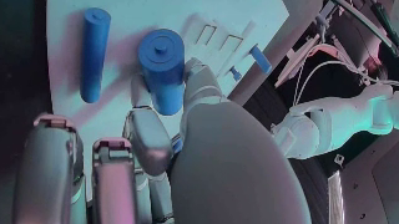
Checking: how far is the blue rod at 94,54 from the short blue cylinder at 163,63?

1.8 inches

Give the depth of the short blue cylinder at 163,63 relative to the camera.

4.3 inches

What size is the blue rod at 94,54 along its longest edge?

1.9 inches

